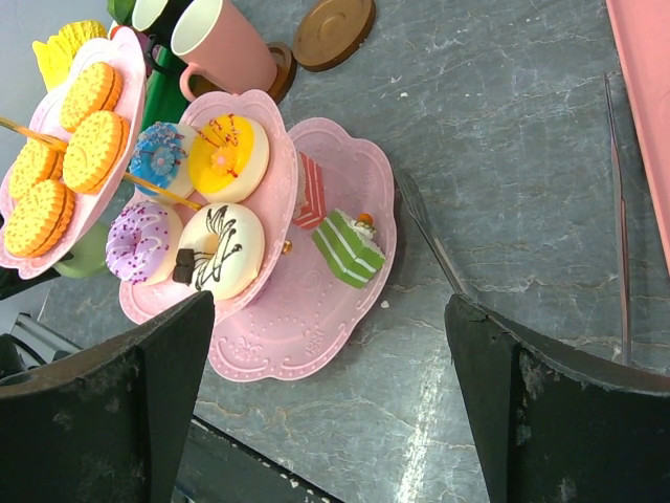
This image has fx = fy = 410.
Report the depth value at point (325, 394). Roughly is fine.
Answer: about 34 cm
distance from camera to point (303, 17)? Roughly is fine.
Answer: about 53 cm
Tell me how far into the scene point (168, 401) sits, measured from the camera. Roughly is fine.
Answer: about 11 cm
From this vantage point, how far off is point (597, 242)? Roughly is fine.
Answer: about 26 cm
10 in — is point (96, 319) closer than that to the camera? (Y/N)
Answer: N
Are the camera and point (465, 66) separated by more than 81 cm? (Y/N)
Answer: N
